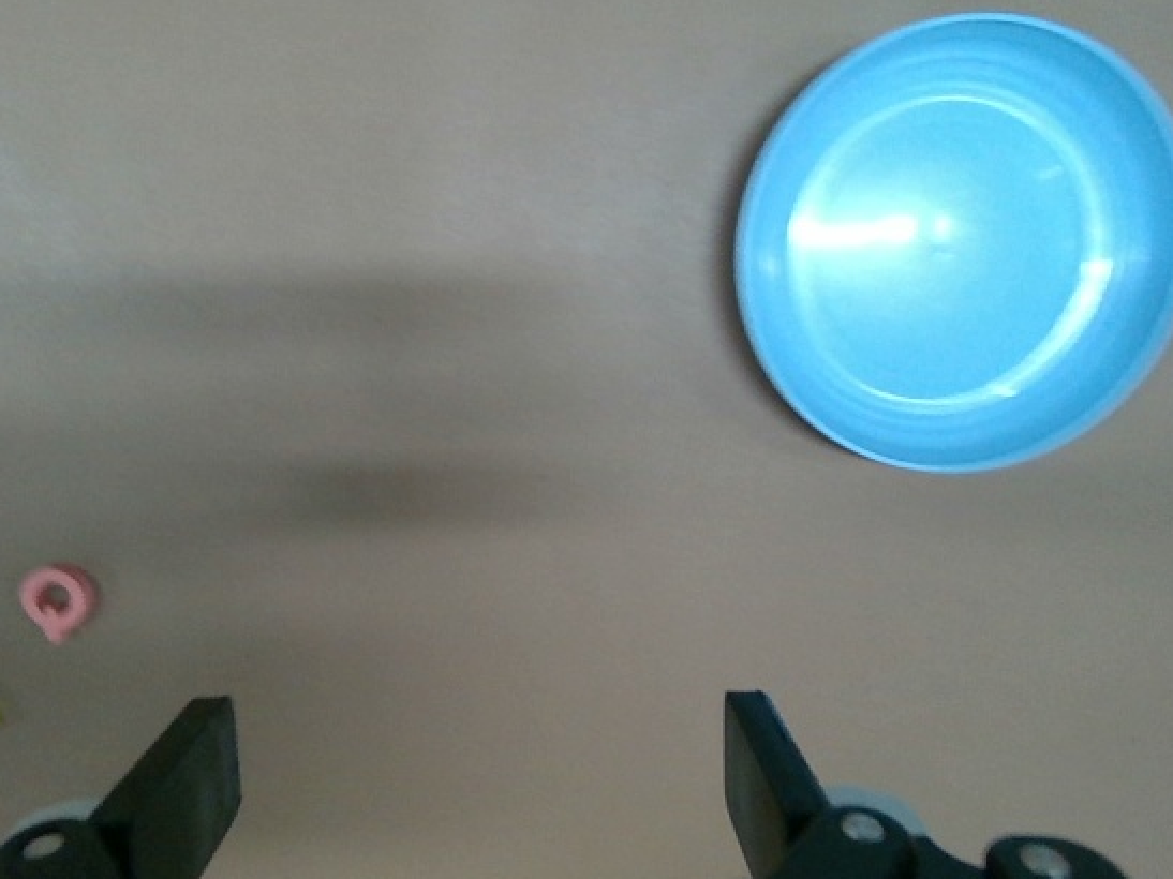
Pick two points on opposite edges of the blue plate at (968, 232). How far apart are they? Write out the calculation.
Physical size ≈ 19.8 cm
Edge pixels: (967, 16), (967, 470)
Size in the image = 470 − 16 = 454 px
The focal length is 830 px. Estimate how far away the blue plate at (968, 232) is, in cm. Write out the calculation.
Distance = focal length × physical size ÷ size in the image = 830 × 19.8 ÷ 454 = 36.2 cm
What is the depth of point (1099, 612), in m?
0.413
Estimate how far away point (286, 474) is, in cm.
40.7
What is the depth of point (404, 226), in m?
0.386
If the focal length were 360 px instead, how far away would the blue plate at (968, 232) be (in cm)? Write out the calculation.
Distance = focal length × physical size ÷ size in the image = 360 × 19.8 ÷ 454 = 15.7 cm
